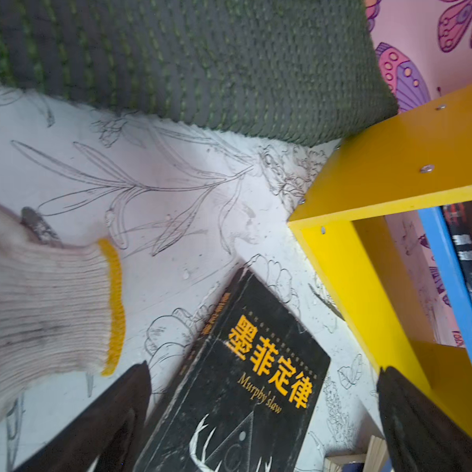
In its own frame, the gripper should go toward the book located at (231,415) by 23mm to the left and 128mm down.
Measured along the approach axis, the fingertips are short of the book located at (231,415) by 64mm.
